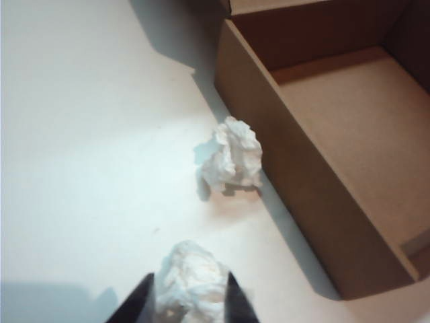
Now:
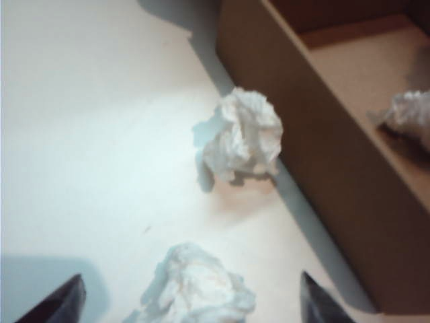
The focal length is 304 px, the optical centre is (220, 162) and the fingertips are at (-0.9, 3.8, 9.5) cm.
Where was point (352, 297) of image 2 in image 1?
[321, 287]
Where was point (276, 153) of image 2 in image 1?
[257, 169]
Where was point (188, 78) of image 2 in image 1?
[191, 107]
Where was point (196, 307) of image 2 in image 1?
[191, 285]
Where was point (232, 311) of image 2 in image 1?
[217, 286]
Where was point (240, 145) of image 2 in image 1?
[228, 163]
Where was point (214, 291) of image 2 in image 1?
[206, 275]
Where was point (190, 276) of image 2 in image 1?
[188, 263]
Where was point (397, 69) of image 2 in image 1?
[371, 96]
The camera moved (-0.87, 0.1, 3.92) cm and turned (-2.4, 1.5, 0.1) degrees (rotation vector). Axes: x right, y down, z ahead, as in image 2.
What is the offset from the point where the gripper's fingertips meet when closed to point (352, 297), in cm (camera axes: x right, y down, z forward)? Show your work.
Same point in image 1: (321, 287)
Lens distortion: small
Corrected for the turn = (321, 287) rotated by (2.4, -1.5, -0.1) degrees = (311, 271)
Parallax in x = 311 − 352 = -41 px
Pixels from centre = 311 − 220 = 91 px
Depth = (focal length × move right − pixels from centre × move ahead) ÷ parallax = (304 × (-0.87) − 91 × 3.92) ÷ (-41) = (-264.48 − 356.72) ÷ (-41) = -621.2 ÷ (-41) = 15.2 cm
Right of the camera = (x − centre x) × depth ÷ focal length = (352 − 220) × 15.2 ÷ 304 = 6.6 cm
Down from the camera = (y − centre y) × depth ÷ focal length = (297 − 162) × 15.2 ÷ 304 = 6.8 cm
From the fingertips = (right, down, depth) − fingertips = (6.6, 6.8, 15.2) − (-0.9, 3.8, 9.5) = (7.5, 3.0, 5.7) cm
Is that point where the fingertips would close? no
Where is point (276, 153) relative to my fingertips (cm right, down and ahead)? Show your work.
Same point in image 1: (257, 169)
Lens distortion: small
Corrected for the turn = (257, 169) rotated by (2.4, -1.5, -0.1) degrees = (249, 156)
Parallax in x = 249 − 276 = -27 px
Pixels from centre = 249 − 220 = 29 px
Depth = (focal length × move right − pixels from centre × move ahead) ÷ parallax = (304 × (-0.87) − 29 × 3.92) ÷ (-27) = (-264.48 − 113.68) ÷ (-27) = -378.16 ÷ (-27) = 14.0 cm
Right of the camera = (x − centre x) × depth ÷ focal length = (276 − 220) × 14.0 ÷ 304 = 2.6 cm
Down from the camera = (y − centre y) × depth ÷ focal length = (153 − 162) × 14.0 ÷ 304 = -0.4 cm
From the fingertips = (right, down, depth) − fingertips = (2.6, -0.4, 14.0) − (-0.9, 3.8, 9.5) = (3.5, -4.2, 4.5) cm
Is that point where the fingertips would close? no
